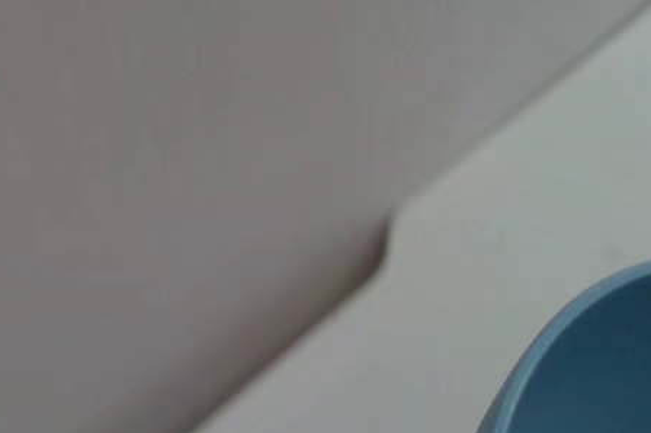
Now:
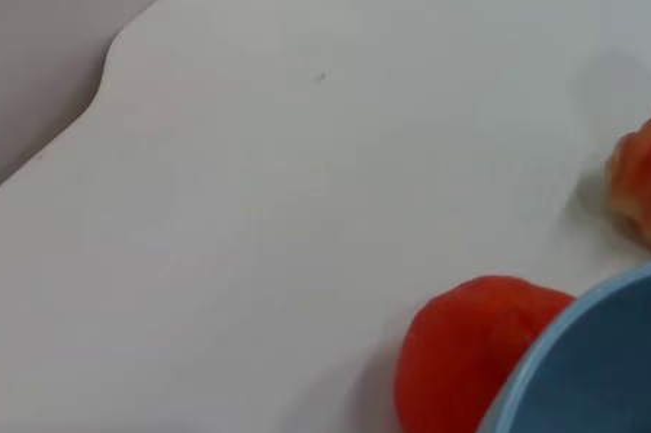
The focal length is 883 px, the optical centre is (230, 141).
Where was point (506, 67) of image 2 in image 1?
out of view
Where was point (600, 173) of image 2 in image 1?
out of view
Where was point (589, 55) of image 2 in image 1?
out of view
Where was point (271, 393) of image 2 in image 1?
out of view
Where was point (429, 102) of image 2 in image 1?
out of view
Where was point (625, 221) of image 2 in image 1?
out of view
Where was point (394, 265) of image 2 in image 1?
out of view
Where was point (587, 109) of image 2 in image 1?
out of view
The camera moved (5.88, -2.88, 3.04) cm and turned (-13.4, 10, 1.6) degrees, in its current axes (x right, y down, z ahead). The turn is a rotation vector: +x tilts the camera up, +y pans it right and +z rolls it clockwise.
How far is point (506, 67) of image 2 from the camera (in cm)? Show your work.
Match in image 1: out of view, so can't triangulate
Depth by eye: about 43.7 cm
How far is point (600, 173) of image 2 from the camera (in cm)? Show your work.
Match in image 1: out of view, so can't triangulate
Depth by eye: about 39.4 cm
